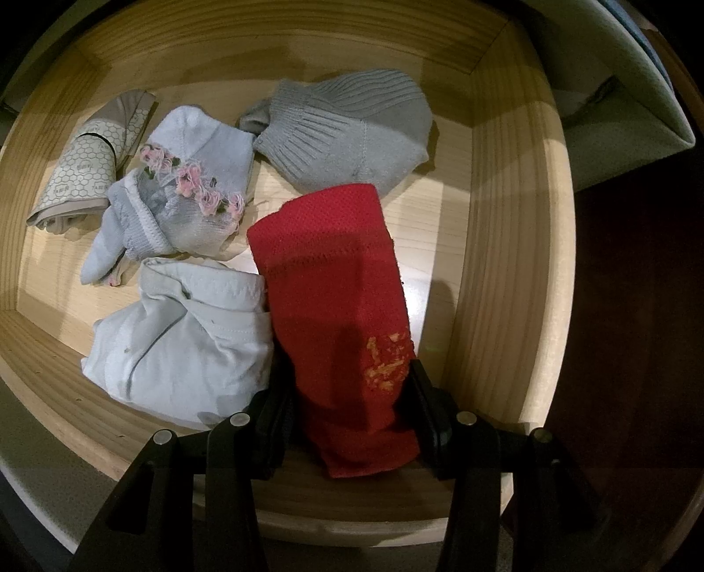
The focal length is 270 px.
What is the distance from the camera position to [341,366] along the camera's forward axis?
0.089 metres

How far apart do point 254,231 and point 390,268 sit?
0.166ft

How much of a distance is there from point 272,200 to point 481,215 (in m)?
0.116

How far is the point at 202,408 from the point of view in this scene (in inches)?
3.43

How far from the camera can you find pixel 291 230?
0.089m

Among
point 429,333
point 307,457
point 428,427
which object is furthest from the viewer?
point 429,333

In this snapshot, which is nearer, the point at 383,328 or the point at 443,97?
the point at 383,328

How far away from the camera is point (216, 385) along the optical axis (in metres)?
0.086

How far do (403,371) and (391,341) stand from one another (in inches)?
0.49

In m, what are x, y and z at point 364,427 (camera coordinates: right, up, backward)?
(0.005, -0.048, -0.091)

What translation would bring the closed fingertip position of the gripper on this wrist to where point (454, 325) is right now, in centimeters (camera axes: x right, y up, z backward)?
(5.8, 2.1, -1.6)

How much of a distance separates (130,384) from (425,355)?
0.152 m

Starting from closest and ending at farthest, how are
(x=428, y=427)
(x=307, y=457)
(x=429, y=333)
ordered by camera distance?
1. (x=428, y=427)
2. (x=307, y=457)
3. (x=429, y=333)

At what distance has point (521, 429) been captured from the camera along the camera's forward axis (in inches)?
3.02

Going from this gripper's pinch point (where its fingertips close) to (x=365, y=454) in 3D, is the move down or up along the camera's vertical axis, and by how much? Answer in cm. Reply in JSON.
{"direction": "down", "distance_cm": 2.4}

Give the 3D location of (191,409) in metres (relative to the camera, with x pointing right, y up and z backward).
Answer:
(-0.063, -0.044, -0.087)

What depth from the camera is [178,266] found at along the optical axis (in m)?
0.089

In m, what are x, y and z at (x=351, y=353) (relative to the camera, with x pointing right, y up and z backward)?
(0.000, -0.018, -0.089)

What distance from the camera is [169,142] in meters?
0.092

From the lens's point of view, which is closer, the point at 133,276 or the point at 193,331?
the point at 193,331

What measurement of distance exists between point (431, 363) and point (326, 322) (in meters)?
0.083

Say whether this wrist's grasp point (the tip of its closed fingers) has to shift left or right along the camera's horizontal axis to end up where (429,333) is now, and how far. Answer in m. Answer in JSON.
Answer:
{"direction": "right", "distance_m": 0.043}

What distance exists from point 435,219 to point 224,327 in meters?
0.123

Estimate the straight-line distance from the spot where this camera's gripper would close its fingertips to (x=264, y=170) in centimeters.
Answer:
11.9

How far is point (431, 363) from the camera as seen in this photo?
0.477 ft

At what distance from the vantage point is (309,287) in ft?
0.294

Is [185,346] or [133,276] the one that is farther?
[133,276]
